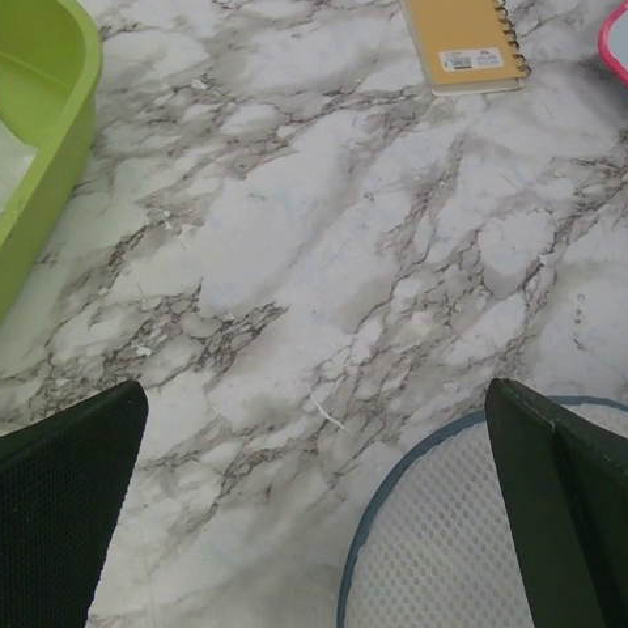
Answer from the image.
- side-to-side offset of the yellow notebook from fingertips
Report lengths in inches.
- right 4.3 inches
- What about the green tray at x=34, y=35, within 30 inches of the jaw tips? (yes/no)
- yes
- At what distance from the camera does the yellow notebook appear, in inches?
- 18.0 inches
